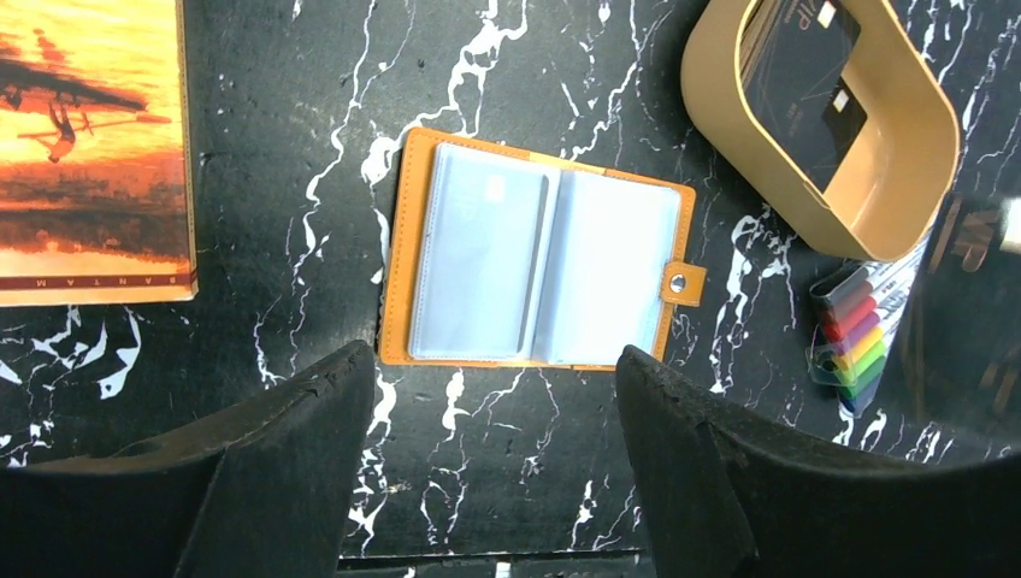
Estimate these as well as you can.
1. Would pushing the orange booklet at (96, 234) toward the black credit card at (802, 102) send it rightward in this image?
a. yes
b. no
a. yes
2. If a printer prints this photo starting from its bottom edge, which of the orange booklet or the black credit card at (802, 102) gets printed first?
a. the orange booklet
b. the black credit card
a. the orange booklet
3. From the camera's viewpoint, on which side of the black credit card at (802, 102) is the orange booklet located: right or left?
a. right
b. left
b. left
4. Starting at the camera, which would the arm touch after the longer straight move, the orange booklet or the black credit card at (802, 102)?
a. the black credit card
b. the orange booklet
a. the black credit card
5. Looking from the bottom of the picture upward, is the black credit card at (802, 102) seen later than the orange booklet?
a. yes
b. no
a. yes
